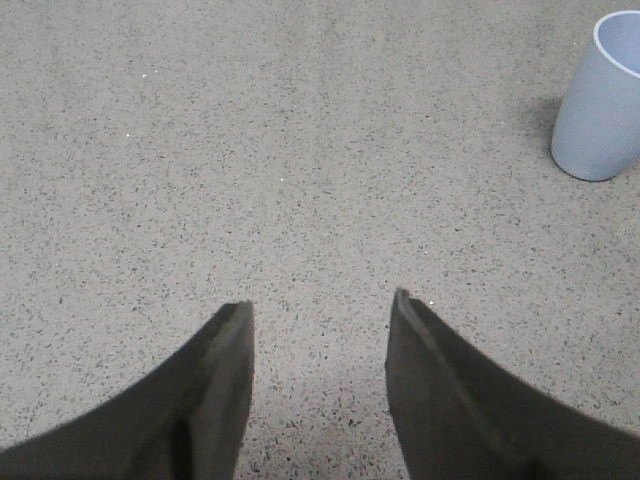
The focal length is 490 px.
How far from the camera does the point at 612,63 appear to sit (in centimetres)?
30.5

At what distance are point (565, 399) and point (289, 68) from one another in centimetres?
34.5

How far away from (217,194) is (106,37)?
0.759 ft

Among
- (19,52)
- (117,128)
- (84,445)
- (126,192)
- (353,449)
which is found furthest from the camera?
(19,52)

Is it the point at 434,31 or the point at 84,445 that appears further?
the point at 434,31

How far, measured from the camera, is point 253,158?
0.393m

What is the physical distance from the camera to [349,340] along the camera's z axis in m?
0.307

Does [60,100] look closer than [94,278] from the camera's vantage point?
No

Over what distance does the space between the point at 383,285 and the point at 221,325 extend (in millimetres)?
237

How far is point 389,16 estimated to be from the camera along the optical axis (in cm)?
51.1

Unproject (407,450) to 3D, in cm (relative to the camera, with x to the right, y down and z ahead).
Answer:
(1.8, 4.8, 10.2)

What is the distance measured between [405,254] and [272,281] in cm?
9.5

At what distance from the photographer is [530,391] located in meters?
0.076

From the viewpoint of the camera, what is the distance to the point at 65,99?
42.9 centimetres

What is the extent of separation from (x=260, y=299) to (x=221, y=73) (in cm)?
23.4

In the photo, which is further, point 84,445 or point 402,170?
point 402,170

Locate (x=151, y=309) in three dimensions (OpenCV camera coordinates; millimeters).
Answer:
(-109, 59, 316)

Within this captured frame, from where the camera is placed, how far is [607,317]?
31.9 cm

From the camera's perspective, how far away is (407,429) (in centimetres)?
10.3

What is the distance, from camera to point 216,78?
1.473ft

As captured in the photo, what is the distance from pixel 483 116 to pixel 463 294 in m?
0.176

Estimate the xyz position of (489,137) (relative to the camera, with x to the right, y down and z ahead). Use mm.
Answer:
(141, -67, 412)

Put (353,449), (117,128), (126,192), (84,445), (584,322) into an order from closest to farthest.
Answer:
1. (84,445)
2. (353,449)
3. (584,322)
4. (126,192)
5. (117,128)
